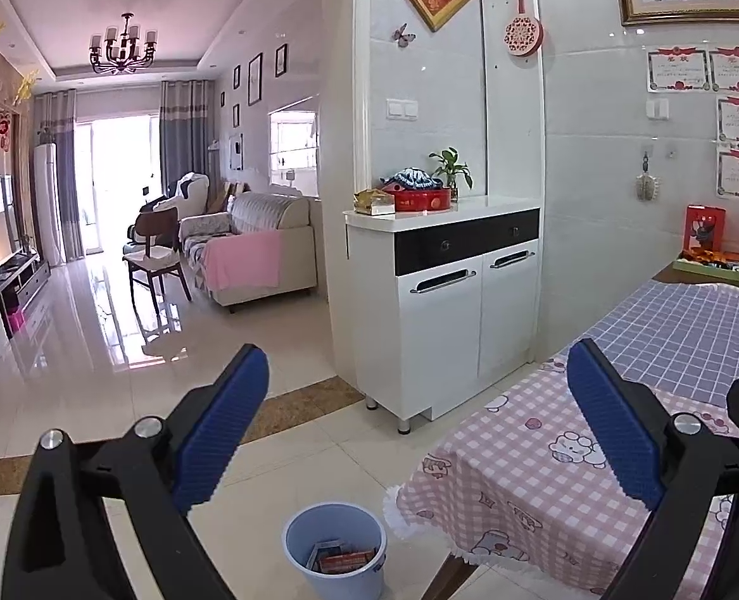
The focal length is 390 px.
**Question:** Compare point (515,280) with the white cabinet: which one is closer to the camera? Use a full sentence. Write "null" for anything that's not in the picture.
**Answer:** Out of point (515,280) and the white cabinet, closest to the camera is the white cabinet.

**Question:** Give a pixel on the light blue bin, and its distance along the optical axis in centimetres. Write "null" for anything that's not in the picture.
**Answer:** (334,554), 94 cm

